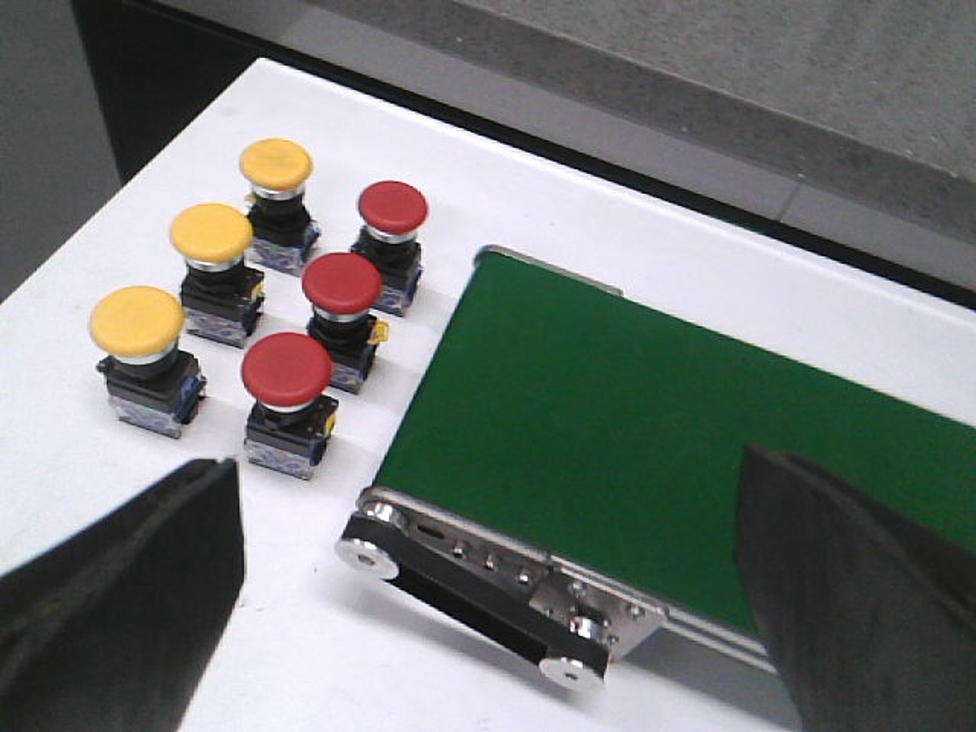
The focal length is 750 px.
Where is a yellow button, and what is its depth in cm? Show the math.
Location: (211, 235)
Opposite edges: (171, 227), (251, 241)
Apparent size = √((251 - 171)² + (241 - 227)²) = 81 px
True size ≈ 3.7 cm
Distance from the camera = focal length × true size / apparent size = 750 × 3.7 / 81 = 34.3 cm
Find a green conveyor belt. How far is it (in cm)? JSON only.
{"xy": [641, 443], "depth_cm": 34.1}
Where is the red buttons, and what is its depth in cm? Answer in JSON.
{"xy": [343, 284], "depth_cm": 35.9}
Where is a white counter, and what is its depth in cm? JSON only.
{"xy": [383, 642], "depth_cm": 33.5}
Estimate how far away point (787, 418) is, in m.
0.36
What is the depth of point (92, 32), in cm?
64.0
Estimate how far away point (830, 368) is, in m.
0.48
